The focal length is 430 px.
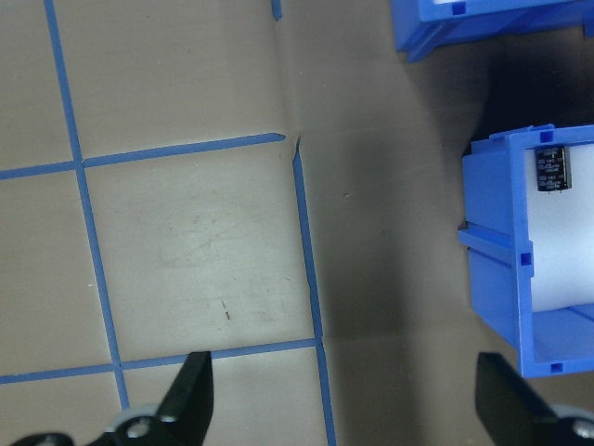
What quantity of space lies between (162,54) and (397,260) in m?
0.338

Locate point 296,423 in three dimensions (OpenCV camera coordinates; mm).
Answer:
(-5, 235, 505)

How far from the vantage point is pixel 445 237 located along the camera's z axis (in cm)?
47.6

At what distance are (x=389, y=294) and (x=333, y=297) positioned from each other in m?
0.063

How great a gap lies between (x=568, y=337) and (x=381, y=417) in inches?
8.79

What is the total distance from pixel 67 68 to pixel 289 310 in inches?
14.04

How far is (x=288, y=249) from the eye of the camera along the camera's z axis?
0.480m

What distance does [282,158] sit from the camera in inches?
18.42

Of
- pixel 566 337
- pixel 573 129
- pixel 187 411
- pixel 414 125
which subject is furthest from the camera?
pixel 414 125

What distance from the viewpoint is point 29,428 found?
510 millimetres

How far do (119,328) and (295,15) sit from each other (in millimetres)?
397

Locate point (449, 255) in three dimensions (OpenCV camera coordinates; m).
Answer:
(0.166, 0.035, 0.479)

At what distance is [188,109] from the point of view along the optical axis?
0.463m

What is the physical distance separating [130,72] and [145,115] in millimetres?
48

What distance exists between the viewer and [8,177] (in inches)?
18.63

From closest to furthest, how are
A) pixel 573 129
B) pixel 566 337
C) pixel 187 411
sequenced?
1. pixel 187 411
2. pixel 573 129
3. pixel 566 337

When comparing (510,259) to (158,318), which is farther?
(158,318)

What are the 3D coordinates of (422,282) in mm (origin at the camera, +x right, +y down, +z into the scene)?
(137, 67, 483)

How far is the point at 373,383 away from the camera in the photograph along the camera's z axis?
19.60 inches

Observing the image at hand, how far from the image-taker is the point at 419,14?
13.54 inches

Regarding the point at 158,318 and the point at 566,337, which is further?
the point at 158,318

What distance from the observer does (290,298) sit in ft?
1.597

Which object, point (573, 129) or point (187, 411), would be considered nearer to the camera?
point (187, 411)
